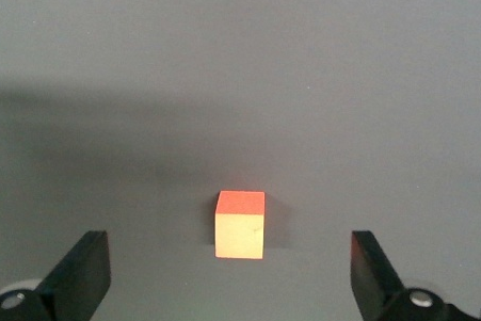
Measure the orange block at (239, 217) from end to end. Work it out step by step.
Physical size ≈ 8.3 cm
Opposite edges: (239, 191), (239, 257)
Apparent size = 257 - 191 = 66 px
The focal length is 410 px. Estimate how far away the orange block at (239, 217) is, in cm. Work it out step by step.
Distance = focal length * physical size / apparent size = 410 * 8.3 / 66 = 51.6 cm
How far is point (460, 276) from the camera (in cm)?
58.3
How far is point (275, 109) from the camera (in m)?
0.532
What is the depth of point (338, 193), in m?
0.558
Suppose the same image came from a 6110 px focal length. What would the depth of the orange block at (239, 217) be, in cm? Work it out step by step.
Distance = focal length * physical size / apparent size = 6110 * 8.3 / 66 = 768.4 cm
